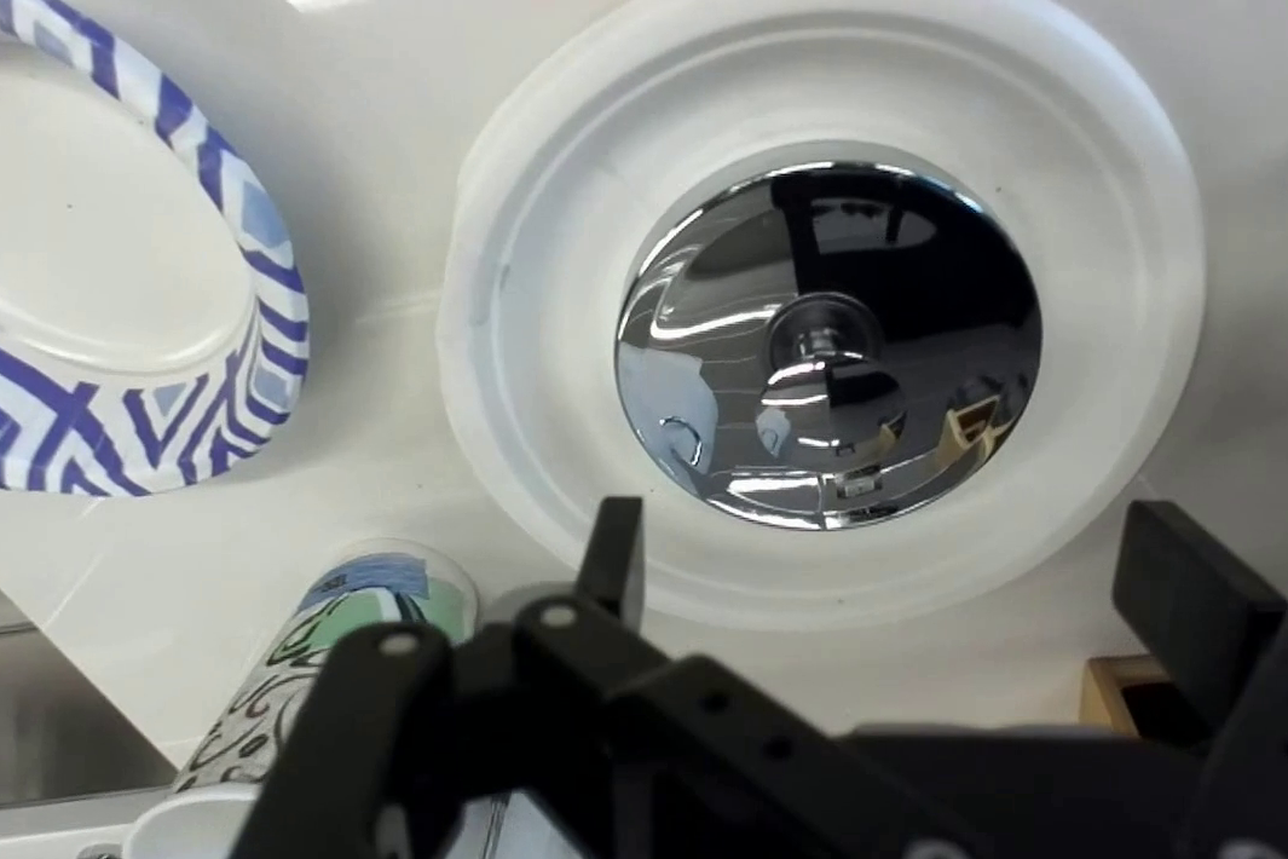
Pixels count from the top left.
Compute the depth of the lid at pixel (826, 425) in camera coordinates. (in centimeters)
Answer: 28.6 cm
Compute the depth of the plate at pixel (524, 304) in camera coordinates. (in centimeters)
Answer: 26.8 cm
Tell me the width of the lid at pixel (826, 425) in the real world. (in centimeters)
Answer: 13.0 cm
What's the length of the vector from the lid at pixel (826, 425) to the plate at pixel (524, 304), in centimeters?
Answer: 10.2 cm
